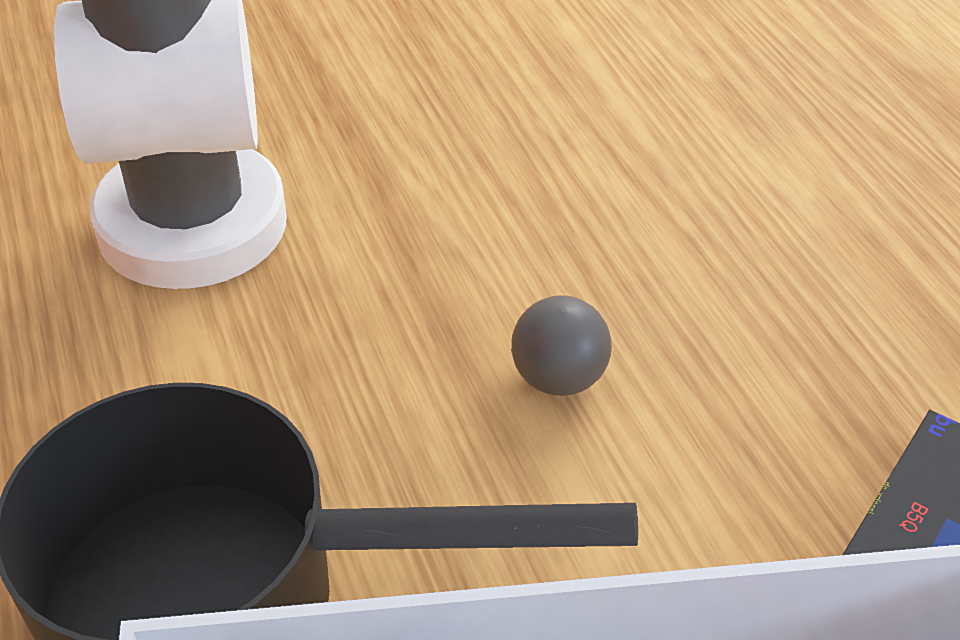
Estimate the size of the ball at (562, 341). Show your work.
Physical span ≈ 6.4 cm
Edges: (539, 390), (583, 301)
Apparent span = sqrt((583 - 539)^2 + (390 - 301)^2) = 99 px
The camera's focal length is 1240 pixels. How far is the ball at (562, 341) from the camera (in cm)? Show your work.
Distance = focal length * physical span / apparent span = 1240 * 6.4 / 99 = 80.2 cm
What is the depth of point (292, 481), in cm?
73.0
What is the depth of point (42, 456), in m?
0.686
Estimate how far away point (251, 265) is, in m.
0.912
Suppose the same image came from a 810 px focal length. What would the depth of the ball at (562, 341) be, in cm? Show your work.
Distance = focal length * physical span / apparent span = 810 * 6.4 / 99 = 52.4 cm
